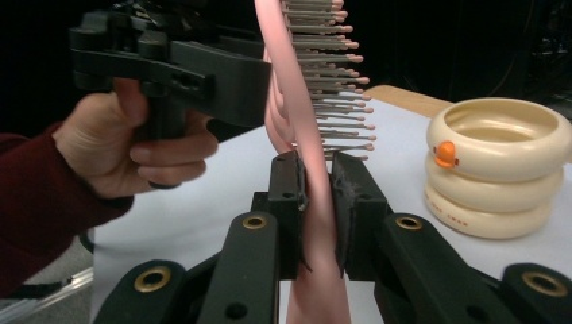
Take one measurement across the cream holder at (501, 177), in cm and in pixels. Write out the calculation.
Actual size ≈ 12.5 cm
Opposite edges: (494, 238), (501, 99)
Apparent size = sqrt((501 - 494)^2 + (238 - 99)^2) = 139 px
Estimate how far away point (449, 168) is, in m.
0.24
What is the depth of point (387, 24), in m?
1.31
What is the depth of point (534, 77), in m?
1.36
